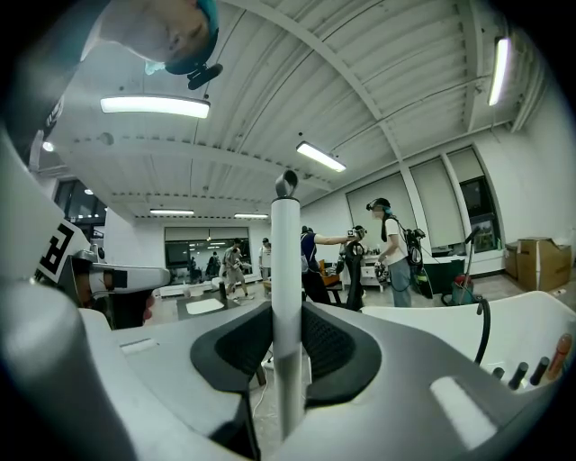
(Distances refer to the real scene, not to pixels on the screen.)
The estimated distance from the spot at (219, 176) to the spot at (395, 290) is 11 ft.
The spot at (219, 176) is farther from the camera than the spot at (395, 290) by 5 ft.
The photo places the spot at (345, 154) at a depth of 8 ft.
